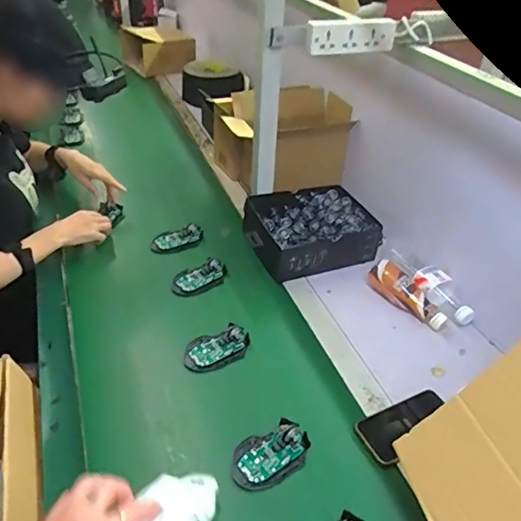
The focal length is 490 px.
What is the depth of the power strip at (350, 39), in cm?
88.0
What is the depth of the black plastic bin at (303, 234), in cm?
104.6
